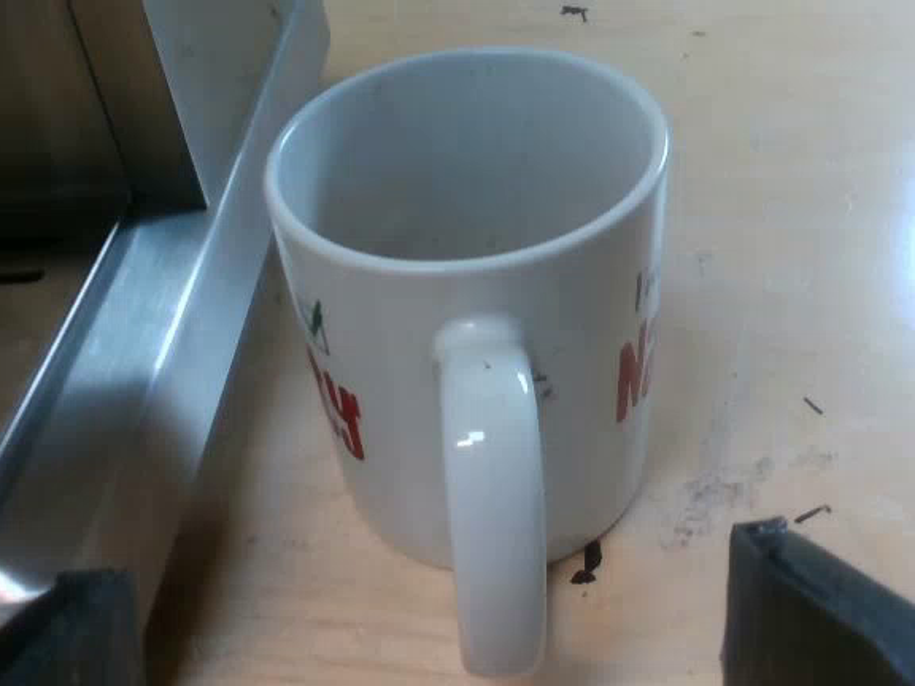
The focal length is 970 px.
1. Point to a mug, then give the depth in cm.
(566,342), 19cm
